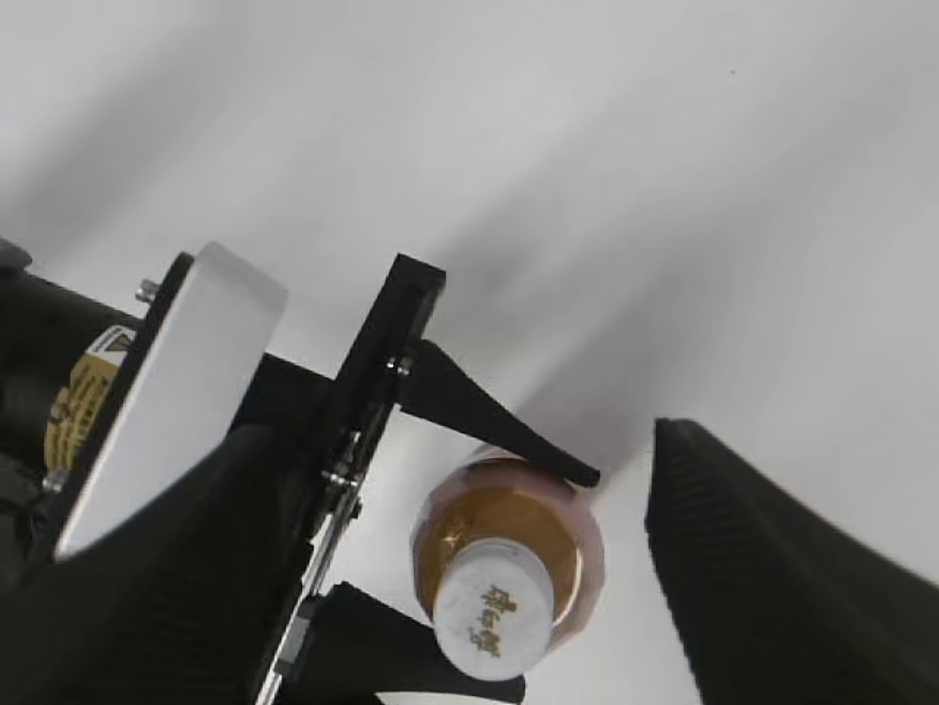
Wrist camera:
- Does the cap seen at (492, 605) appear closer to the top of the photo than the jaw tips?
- No.
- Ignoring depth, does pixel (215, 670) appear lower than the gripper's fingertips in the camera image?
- Yes.
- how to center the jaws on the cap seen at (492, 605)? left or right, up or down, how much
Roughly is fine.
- Right by 7 mm, down by 60 mm.
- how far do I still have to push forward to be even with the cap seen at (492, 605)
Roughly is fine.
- 31 mm.
